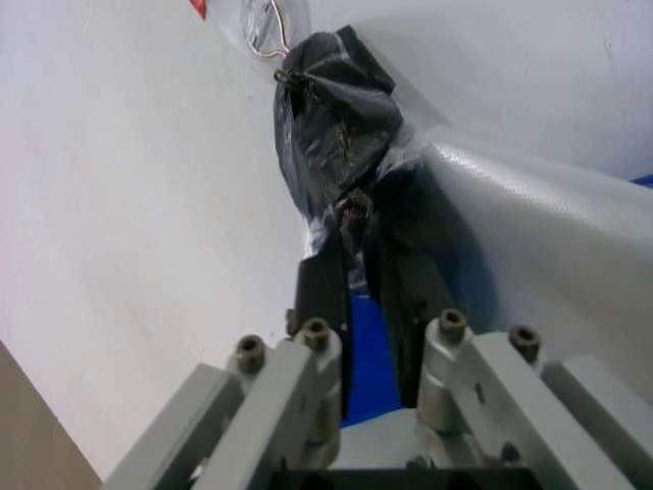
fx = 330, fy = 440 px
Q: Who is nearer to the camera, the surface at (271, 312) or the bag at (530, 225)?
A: bag at (530, 225)
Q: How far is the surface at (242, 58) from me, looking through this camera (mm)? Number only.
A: 179
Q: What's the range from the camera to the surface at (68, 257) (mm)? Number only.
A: 368
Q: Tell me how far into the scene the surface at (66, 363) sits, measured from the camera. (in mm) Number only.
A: 500
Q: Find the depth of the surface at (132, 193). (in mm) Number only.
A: 270
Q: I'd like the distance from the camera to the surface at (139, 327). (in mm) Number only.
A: 345
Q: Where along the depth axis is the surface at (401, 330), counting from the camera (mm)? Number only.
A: 96
